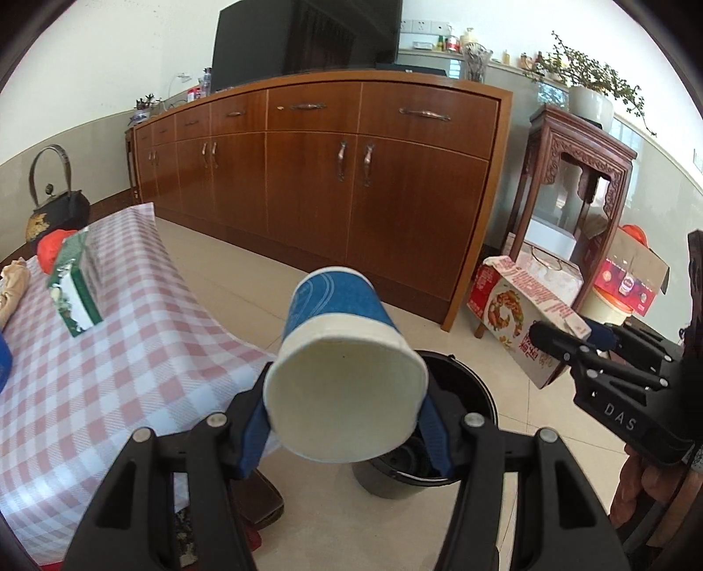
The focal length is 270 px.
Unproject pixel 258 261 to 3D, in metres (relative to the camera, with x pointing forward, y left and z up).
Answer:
(1.127, 0.372, 0.166)

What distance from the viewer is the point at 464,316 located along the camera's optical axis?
36.27 inches

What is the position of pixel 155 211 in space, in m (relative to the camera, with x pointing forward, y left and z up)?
(1.561, 1.395, 0.653)

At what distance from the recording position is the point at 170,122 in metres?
1.034

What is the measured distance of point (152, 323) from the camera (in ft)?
0.521

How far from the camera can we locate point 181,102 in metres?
1.316

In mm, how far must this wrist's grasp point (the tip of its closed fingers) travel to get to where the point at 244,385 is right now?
61

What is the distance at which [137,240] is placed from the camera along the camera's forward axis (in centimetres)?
27.4

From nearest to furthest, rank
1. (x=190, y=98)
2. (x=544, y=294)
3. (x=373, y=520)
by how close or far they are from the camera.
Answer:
(x=544, y=294), (x=373, y=520), (x=190, y=98)

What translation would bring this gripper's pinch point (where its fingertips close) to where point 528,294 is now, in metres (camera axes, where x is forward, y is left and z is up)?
(0.027, -0.131, 0.038)

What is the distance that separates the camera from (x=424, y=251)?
76.7 cm

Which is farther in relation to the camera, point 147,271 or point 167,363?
point 147,271

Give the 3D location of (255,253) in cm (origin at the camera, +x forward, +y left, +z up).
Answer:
(117.8, 40.3, 21.0)

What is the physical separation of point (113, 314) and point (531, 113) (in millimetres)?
1255

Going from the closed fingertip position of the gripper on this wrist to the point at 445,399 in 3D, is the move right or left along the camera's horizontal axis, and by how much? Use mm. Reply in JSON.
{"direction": "right", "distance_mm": 36}

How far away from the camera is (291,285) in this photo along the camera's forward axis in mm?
1001

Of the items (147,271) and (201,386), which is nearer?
(201,386)

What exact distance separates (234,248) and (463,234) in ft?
3.334

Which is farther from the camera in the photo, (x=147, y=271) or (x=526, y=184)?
(x=526, y=184)

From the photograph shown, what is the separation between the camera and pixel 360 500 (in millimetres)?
424

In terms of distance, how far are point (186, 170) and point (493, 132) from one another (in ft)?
4.626

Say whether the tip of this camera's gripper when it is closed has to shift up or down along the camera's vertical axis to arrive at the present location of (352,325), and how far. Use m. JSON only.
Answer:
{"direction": "up", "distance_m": 0.026}

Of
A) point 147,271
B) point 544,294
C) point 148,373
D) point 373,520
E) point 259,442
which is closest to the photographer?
point 259,442

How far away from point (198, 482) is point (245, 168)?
112.7 cm

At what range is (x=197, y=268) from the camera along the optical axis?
1.067 m

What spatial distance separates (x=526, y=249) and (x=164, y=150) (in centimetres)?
188.5

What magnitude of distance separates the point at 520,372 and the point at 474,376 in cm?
47.6
